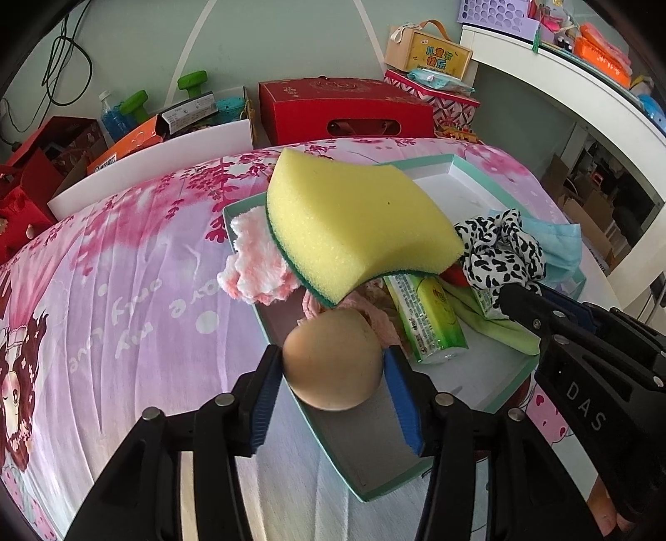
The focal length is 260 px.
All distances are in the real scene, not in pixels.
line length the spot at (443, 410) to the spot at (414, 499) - 0.098 metres.
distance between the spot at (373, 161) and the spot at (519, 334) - 0.260 metres.
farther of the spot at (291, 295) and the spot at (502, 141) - The spot at (502, 141).
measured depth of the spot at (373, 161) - 0.297 metres.
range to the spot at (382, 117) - 0.400 metres.
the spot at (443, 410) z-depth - 0.070 metres.
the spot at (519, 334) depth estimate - 0.147 metres.
